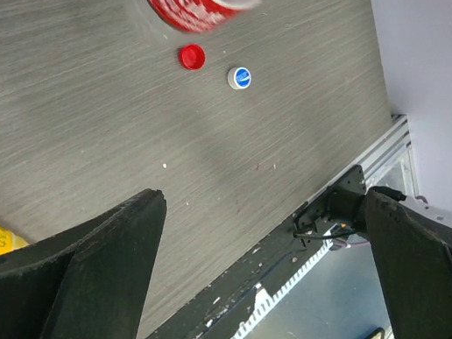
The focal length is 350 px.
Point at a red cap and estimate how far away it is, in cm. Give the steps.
Position in the image: (190, 55)
Opposite edges: (179, 56), (205, 56)
Apparent size = 205 - 179 = 26 px
Actual size: about 3.3 cm
Depth = focal length * actual size / apparent size = 350 * 3.3 / 26 = 44.4 cm
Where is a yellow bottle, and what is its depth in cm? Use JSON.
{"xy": [5, 241], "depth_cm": 29.0}
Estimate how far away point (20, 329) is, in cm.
6.3
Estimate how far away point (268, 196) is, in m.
0.554
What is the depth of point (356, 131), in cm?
69.4
